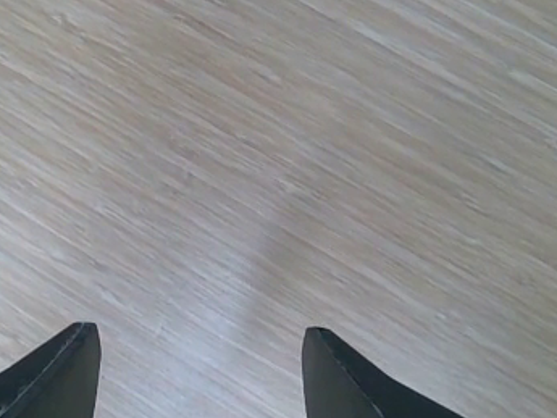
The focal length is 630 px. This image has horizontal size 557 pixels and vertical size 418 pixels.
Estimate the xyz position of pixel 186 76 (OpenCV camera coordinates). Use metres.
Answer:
(-0.051, -0.072, 0.349)

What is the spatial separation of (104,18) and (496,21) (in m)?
0.21

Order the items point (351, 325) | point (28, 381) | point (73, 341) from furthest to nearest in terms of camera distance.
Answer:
point (351, 325) > point (73, 341) > point (28, 381)

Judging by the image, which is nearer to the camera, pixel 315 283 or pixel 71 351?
pixel 71 351

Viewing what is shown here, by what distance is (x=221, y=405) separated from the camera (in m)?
0.34

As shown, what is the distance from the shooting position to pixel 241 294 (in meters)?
0.34

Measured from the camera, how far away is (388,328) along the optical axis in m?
0.34

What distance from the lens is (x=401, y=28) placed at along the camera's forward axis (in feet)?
1.13

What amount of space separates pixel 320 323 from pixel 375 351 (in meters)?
0.03

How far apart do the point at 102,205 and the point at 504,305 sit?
0.22 m

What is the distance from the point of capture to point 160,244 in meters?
0.34

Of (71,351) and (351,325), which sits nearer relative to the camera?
(71,351)

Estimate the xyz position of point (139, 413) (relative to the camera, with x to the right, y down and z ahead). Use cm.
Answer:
(-7.7, 11.4, 33.8)

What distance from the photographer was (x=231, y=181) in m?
0.34

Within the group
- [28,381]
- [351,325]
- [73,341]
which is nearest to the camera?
[28,381]

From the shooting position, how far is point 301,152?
0.34 meters

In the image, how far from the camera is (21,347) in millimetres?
343

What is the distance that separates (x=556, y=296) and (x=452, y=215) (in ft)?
0.21

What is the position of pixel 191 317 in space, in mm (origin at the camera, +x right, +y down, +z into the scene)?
(-48, 59, 341)

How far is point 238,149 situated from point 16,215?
132 millimetres

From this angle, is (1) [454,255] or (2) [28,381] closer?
(2) [28,381]

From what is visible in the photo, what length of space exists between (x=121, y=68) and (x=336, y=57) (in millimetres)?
117

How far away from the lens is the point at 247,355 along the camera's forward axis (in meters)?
0.34
